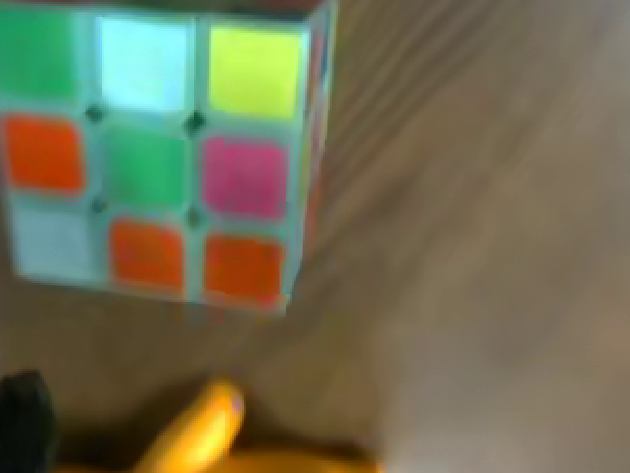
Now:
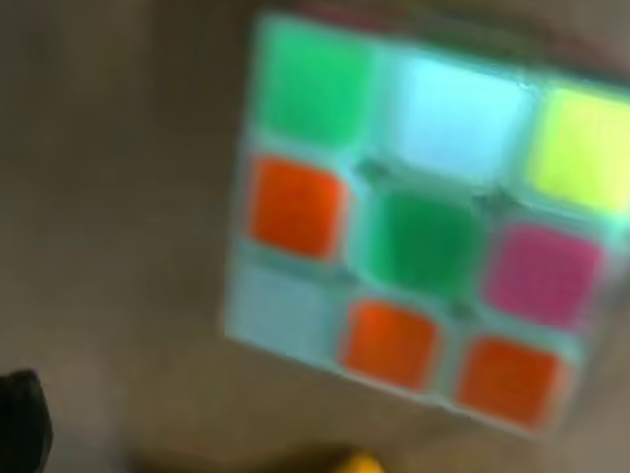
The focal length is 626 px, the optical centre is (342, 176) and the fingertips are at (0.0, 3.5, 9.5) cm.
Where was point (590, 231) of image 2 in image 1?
[271, 136]
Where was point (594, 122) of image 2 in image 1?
[251, 48]
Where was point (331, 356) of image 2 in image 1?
[102, 276]
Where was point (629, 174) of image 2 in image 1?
[289, 86]
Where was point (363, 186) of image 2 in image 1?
[91, 128]
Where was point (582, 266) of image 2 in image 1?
[273, 165]
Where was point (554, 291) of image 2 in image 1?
[255, 189]
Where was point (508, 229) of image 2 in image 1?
[205, 145]
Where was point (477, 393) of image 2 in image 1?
[220, 283]
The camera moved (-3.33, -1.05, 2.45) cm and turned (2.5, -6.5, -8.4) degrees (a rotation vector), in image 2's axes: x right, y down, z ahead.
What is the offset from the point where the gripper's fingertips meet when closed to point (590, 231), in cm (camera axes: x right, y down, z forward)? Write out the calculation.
Match in image 1: (271, 136)
Lens distortion: small
With the camera's turn undone = (271, 136) rotated by (-2.5, 6.5, 8.4) degrees = (347, 159)
Parallax in x = 347 - 590 = -243 px
Pixels from centre = 347 - 342 = 5 px
Depth = (focal length * move right - pixels from centre * move ahead) / parallax = (626 * (-3.33) - 5 * 2.45) / (-243) = (-2084.58 - 12.25) / (-243) = -2096.83 / (-243) = 8.6 cm
Right of the camera = (x - centre x) * depth / focal length = (590 - 342) * 8.6 / 626 = 3.4 cm
Down from the camera = (y - centre y) * depth / focal length = (231 - 176) * 8.6 / 626 = 0.8 cm
Offset = (right, down, depth) - fingertips = (3.4, 0.8, 8.6) - (0.0, 3.5, 9.5) = (3.4, -2.7, -0.9) cm
If I closed now, would that point be between the fingertips? no
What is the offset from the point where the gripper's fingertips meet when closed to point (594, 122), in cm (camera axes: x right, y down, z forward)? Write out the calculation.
Match in image 1: (251, 48)
Lens distortion: small
With the camera's turn undone = (251, 48) rotated by (-2.5, 6.5, 8.4) degrees = (340, 71)
Parallax in x = 340 - 594 = -254 px
Pixels from centre = 340 - 342 = -2 px
Depth = (focal length * move right - pixels from centre * move ahead) / parallax = (626 * (-3.33) - (-2) * 2.45) / (-254) = (-2084.58 - (-4.9)) / (-254) = -2079.68 / (-254) = 8.2 cm
Right of the camera = (x - centre x) * depth / focal length = (594 - 342) * 8.2 / 626 = 3.3 cm
Down from the camera = (y - centre y) * depth / focal length = (122 - 176) * 8.2 / 626 = -0.7 cm
Offset = (right, down, depth) - fingertips = (3.3, -0.7, 8.2) - (0.0, 3.5, 9.5) = (3.3, -4.2, -1.3) cm
If I closed now, would that point be between the fingertips? no
